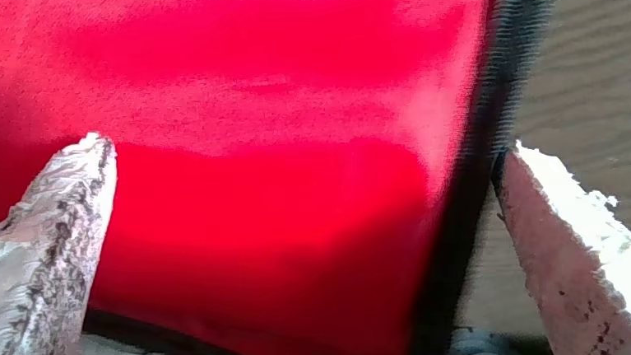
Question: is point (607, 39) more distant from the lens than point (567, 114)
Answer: no

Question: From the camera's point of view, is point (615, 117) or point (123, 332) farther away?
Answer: point (615, 117)

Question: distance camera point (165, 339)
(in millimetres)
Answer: approx. 143mm

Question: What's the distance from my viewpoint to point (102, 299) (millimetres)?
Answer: approx. 146mm

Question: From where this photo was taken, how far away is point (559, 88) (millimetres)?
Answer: approx. 234mm

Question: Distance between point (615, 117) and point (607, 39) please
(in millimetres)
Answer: approx. 47mm

